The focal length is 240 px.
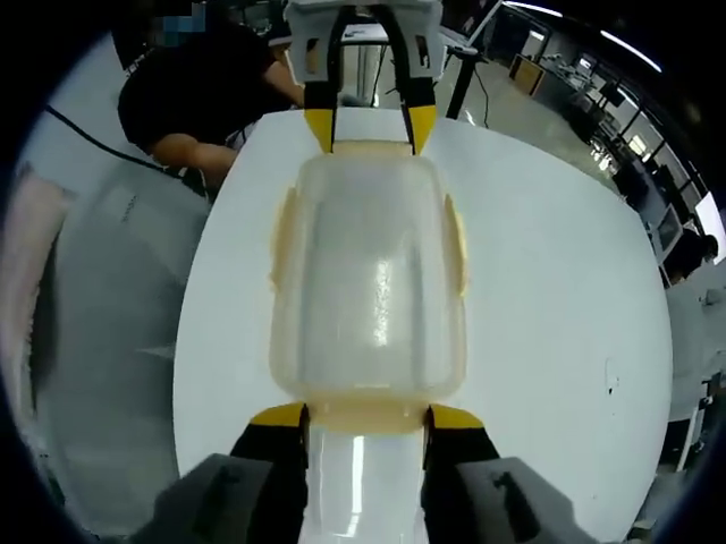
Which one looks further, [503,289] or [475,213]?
[475,213]

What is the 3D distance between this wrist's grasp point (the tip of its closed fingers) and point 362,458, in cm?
10.4

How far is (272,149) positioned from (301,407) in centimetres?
34.8

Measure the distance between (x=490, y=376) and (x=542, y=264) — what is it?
0.553 ft

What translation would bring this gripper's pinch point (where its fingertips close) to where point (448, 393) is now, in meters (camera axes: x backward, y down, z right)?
(-0.067, 0.040, 0.066)

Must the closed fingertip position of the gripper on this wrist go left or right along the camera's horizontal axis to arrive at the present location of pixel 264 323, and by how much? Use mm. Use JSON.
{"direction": "left", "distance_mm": 104}

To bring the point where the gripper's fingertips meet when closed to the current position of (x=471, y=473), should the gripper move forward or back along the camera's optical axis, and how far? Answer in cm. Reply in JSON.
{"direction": "back", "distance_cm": 7.8}

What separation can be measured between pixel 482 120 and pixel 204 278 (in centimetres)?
239.2

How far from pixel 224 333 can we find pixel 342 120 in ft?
1.180

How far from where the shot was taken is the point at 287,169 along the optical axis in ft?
0.908

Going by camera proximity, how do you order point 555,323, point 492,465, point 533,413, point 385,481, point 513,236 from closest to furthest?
point 492,465 < point 385,481 < point 533,413 < point 555,323 < point 513,236

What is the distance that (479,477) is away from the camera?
1.82 inches

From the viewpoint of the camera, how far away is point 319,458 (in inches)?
6.70

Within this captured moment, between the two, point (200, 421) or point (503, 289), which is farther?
point (503, 289)

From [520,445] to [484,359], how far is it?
0.378 ft

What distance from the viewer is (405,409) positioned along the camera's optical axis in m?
0.107

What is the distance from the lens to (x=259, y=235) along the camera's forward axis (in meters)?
0.241

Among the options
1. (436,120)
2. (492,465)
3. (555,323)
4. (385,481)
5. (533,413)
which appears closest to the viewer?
(492,465)

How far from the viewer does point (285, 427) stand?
8.0 cm

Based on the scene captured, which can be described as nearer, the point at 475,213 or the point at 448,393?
the point at 448,393

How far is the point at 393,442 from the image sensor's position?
0.586ft

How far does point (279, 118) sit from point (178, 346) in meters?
0.396

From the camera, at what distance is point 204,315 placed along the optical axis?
0.207 m

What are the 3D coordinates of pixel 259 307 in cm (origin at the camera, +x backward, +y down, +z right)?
(-21.4, 1.7, -10.1)

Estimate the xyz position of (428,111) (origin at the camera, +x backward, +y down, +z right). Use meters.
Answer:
(-0.135, -0.132, 0.047)

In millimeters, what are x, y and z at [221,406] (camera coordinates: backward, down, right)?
(-179, 111, -136)

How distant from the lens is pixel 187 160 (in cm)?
40.7
